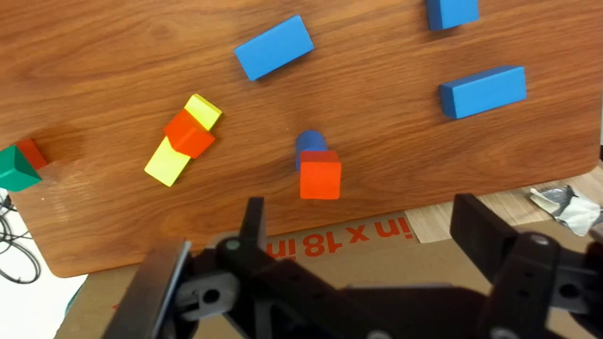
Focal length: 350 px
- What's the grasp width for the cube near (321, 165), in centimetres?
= 2.8
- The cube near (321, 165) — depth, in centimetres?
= 23.7
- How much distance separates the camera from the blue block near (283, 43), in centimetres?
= 27.1
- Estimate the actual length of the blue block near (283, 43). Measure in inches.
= 2.3
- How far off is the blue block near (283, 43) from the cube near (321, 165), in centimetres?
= 10.6
